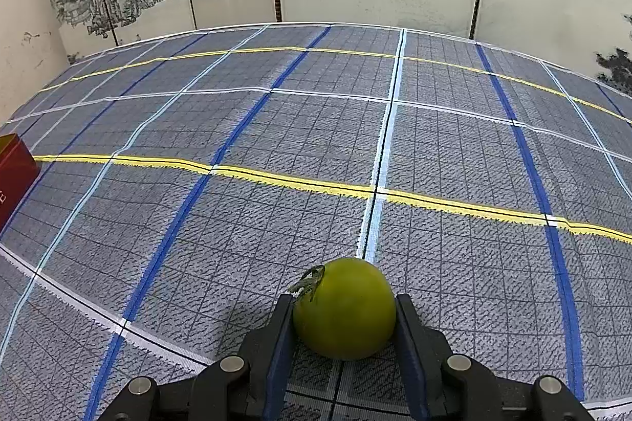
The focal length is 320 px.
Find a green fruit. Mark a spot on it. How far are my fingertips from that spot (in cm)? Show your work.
Where the fingertips would meet: at (344, 309), depth ≈ 12.9 cm
Green fruit: at (346, 304), depth ≈ 9.7 cm
Ahead = object depth − fingertip depth = 9.7 − 12.9 = -3.2 cm
Right of the fingertips ≈ 0.0 cm
Down from the fingertips ≈ -1.1 cm
Distance = √(ahead² + right² + down²) = √((-3.2)² + 0.0² + (-1.1)²) = 3.4 cm
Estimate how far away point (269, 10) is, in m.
0.700
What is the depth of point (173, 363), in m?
0.109
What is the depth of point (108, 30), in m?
0.937
